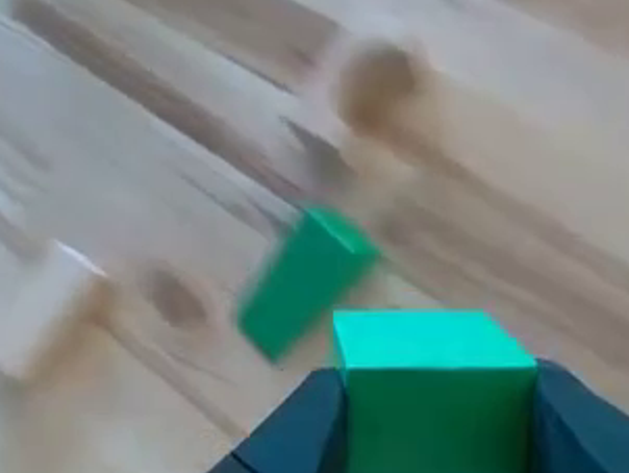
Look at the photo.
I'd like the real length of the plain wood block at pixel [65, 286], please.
2.5in
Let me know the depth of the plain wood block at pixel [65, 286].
12.2in
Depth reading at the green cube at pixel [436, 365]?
3.9in
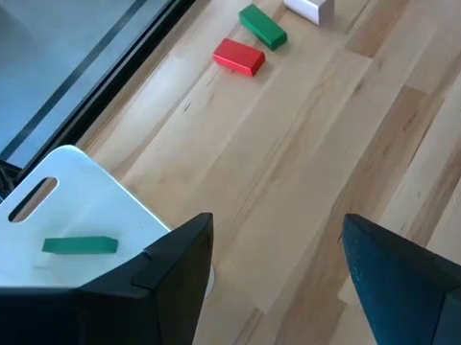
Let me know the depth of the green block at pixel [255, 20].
15.7in
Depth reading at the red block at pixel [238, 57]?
15.1in
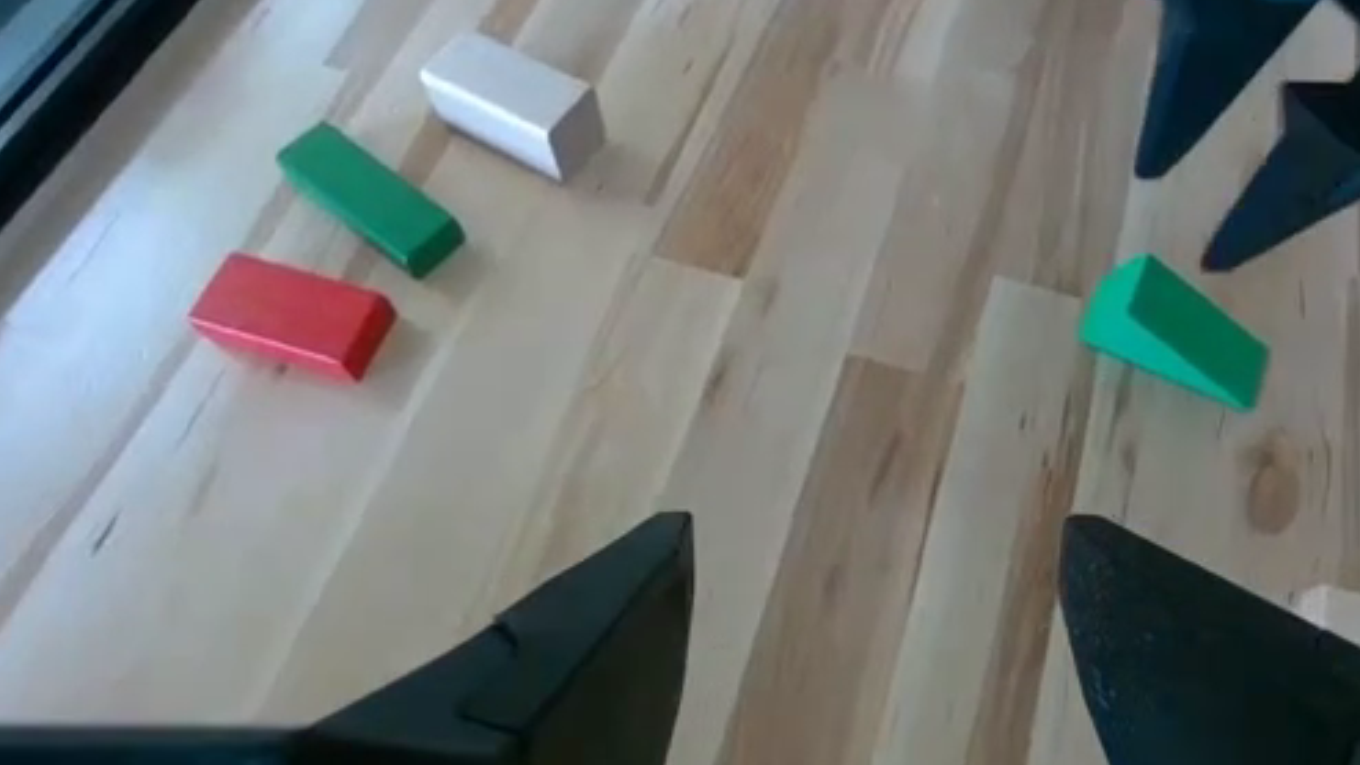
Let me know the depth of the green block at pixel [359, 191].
13.1in
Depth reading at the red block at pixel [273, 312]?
12.1in
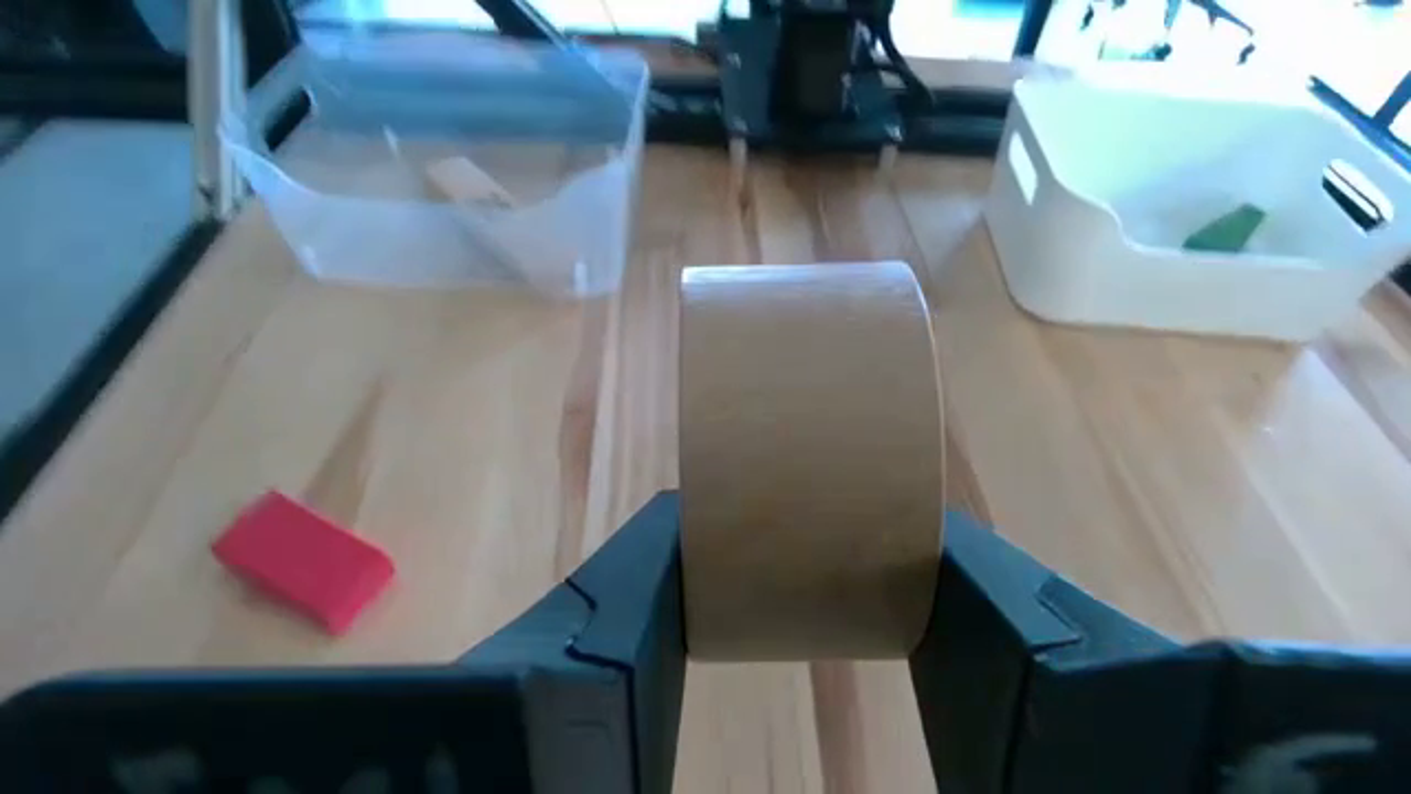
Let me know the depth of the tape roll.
3.3in
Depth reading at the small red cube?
10.4in
